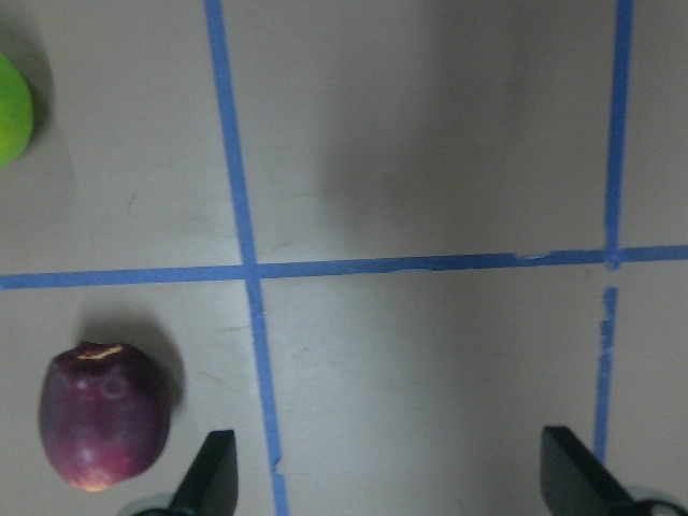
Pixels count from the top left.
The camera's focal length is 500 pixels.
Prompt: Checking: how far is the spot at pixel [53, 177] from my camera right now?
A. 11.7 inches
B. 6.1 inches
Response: A

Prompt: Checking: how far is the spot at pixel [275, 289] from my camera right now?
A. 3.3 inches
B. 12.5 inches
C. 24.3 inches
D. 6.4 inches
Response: B

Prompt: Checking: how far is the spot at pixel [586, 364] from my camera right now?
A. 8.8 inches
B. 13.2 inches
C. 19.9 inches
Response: B

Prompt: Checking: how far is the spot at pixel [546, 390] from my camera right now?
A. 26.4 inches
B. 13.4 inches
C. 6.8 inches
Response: B

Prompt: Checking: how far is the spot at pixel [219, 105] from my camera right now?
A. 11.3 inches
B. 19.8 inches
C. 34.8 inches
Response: A

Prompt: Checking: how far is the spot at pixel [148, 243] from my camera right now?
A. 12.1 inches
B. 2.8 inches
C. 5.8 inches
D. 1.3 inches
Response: A

